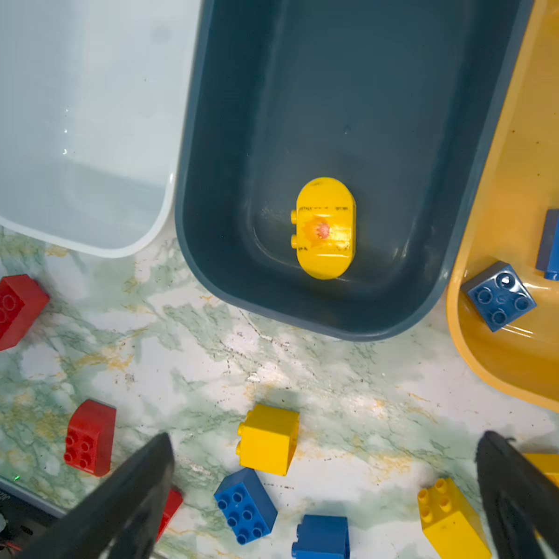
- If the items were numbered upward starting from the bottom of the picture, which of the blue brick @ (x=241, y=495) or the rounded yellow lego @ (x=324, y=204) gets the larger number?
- The rounded yellow lego.
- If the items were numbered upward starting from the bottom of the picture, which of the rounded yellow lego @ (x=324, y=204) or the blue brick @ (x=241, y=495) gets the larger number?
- The rounded yellow lego.
